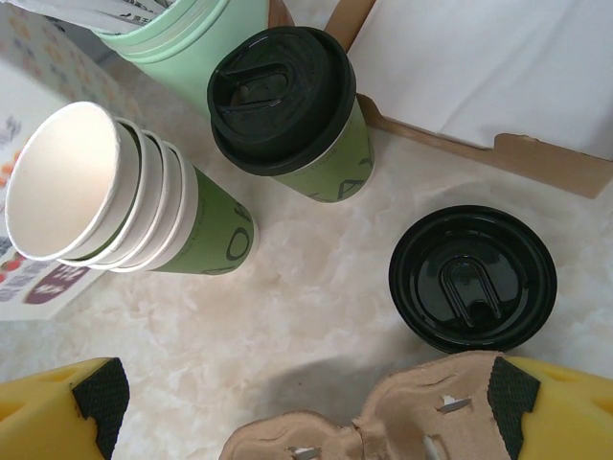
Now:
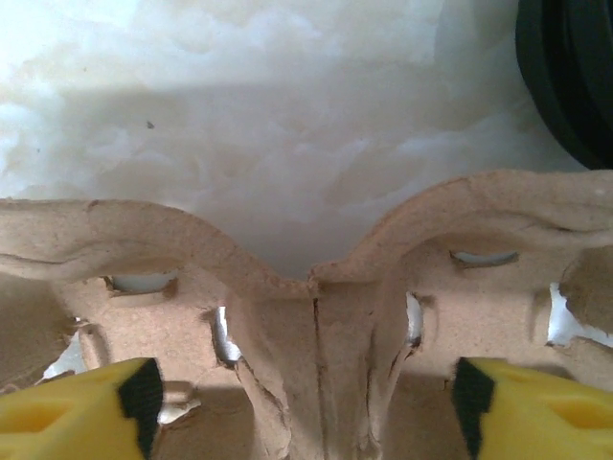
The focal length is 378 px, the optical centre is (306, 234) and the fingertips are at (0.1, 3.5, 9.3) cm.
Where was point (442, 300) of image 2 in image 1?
[442, 436]
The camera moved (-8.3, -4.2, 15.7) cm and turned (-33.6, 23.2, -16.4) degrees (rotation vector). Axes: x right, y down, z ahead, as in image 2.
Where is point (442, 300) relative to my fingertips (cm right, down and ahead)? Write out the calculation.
Same point in image 1: (442, 436)
Lens distortion: small
With the camera's turn undone = (442, 436) rotated by (33.6, -23.2, 16.4) degrees = (252, 200)
Parallax in x = 252 − 442 = -190 px
Pixels from centre = 252 − 306 = -54 px
Depth = (focal length × move right − pixels from centre × move ahead) ÷ parallax = (378 × (-8.3) − (-54) × 15.7) ÷ (-190) = (-3137.4 − (-847.8)) ÷ (-190) = -2289.6 ÷ (-190) = 12.1 cm
Right of the camera = (x − centre x) × depth ÷ focal length = (442 − 306) × 12.1 ÷ 378 = 4.4 cm
Down from the camera = (y − centre y) × depth ÷ focal length = (300 − 234) × 12.1 ÷ 378 = 2.1 cm
From the fingertips = (right, down, depth) − fingertips = (4.4, 2.1, 12.1) − (0.1, 3.5, 9.3) = (4.3, -1.4, 2.8) cm
If I closed now, would that point be between the fingertips? no
